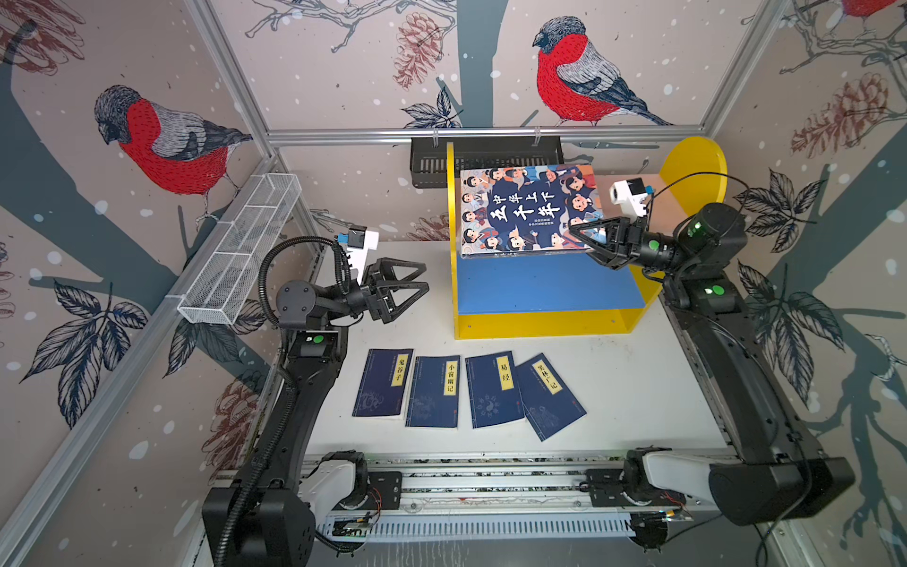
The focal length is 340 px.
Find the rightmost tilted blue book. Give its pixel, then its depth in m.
(546, 400), 0.858 m
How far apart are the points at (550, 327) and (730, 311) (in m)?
0.547
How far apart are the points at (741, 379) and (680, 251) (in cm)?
19.1
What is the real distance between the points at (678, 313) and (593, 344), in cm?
49.4
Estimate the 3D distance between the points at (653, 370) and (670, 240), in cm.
50.1
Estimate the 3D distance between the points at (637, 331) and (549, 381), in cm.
31.6
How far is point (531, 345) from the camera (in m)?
0.974
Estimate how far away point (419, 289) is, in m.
0.544
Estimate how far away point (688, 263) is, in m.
0.487
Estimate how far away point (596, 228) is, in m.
0.556
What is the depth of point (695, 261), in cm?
48.2
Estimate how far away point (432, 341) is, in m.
0.979
